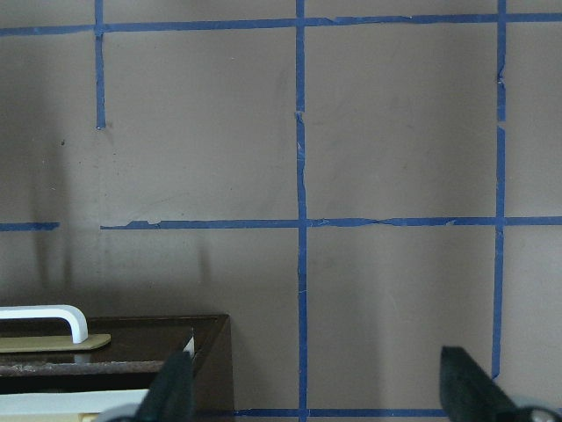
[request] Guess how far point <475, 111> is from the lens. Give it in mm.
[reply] 485 mm.
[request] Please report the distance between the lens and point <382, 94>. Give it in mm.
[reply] 487 mm.
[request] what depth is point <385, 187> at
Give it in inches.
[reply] 19.4 in.
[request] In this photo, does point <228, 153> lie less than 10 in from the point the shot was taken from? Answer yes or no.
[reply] No.
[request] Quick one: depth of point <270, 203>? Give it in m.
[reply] 0.499 m.
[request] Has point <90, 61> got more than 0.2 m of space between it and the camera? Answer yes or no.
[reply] Yes.
